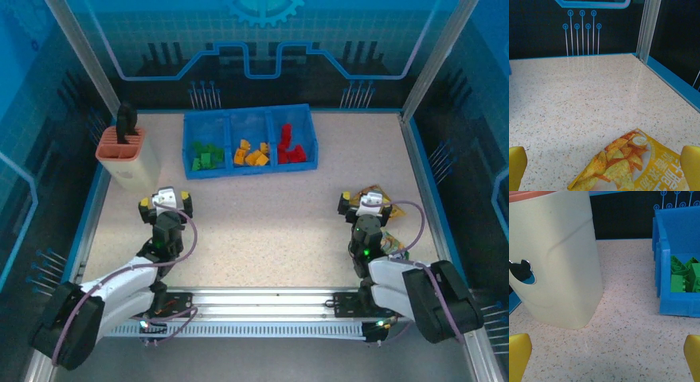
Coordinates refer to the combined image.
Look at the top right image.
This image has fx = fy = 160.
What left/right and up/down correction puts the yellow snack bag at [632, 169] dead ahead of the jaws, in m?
right: 0.03 metres, down: 0.08 metres
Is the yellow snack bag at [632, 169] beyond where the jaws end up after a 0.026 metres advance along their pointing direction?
yes
